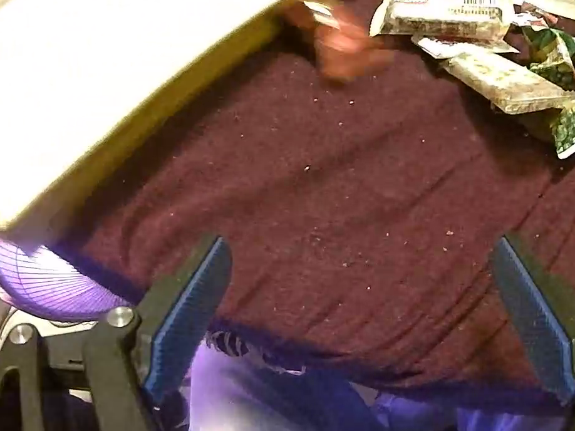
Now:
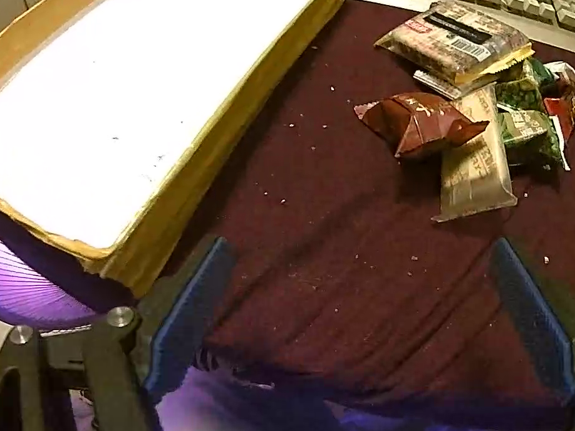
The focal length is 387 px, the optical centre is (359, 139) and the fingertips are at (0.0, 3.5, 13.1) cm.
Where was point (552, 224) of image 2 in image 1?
out of view
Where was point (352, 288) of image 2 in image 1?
[383, 267]
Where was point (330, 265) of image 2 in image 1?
[359, 245]
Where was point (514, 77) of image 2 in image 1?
[547, 51]
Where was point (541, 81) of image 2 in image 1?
[572, 54]
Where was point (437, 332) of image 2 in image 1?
[472, 312]
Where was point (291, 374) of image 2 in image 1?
[322, 357]
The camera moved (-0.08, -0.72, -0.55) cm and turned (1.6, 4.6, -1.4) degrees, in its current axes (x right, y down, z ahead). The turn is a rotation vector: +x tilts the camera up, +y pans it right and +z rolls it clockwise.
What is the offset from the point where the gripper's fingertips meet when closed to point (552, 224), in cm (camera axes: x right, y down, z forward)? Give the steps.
Match in image 1: out of view, so can't triangulate
Depth ≈ 20.2 cm
Right of the camera ≈ 11.3 cm
Down from the camera ≈ 5.0 cm
Offset = (right, down, depth) - fingertips = (11.3, 5.0, 20.2) - (0.0, 3.5, 13.1) = (11.3, 1.5, 7.1) cm
Between the fingers? no
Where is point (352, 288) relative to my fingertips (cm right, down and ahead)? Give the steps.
Match in image 1: (383, 267)
Lens distortion: small
Without the rotation = (383, 267) rotated by (-1.6, -4.6, 1.4) degrees = (349, 279)
Parallax in y = 279 - 288 = -9 px, too small to triangulate
Depth ≈ 16.5 cm
Right of the camera ≈ -0.3 cm
Down from the camera ≈ 6.7 cm
Offset = (right, down, depth) - fingertips = (-0.3, 6.7, 16.5) - (0.0, 3.5, 13.1) = (-0.3, 3.2, 3.4) cm
Between the fingers? no
